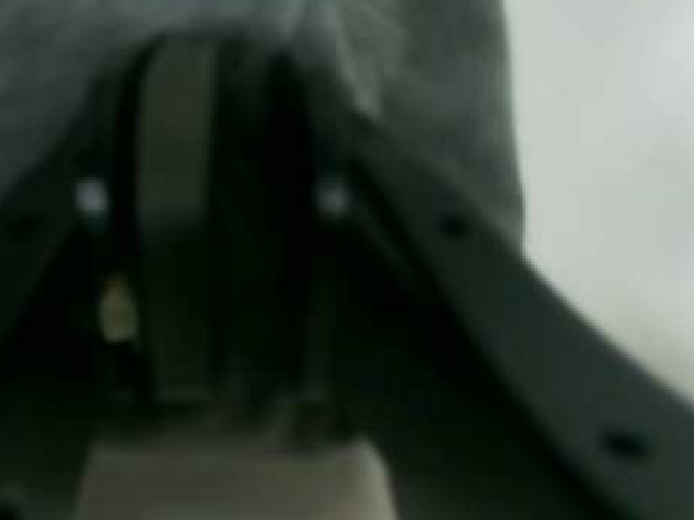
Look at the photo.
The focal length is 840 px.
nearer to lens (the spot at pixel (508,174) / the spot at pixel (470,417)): The spot at pixel (470,417).
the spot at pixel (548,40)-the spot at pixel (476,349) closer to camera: The spot at pixel (476,349).
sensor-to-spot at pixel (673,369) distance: 5.4 in.
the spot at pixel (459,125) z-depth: 5.0 in.
